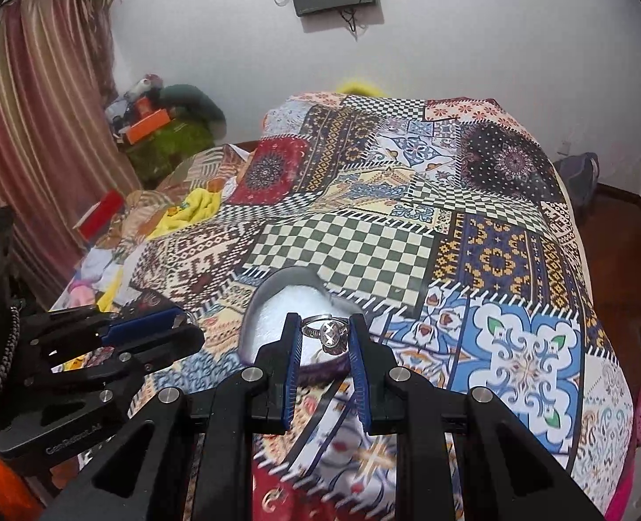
pixel x=139, y=270 camera range ... 38.9 centimetres.
pixel x=149, y=295 camera range ... 29.4 centimetres.
pixel x=108, y=157 camera range ... 131.0 centimetres.
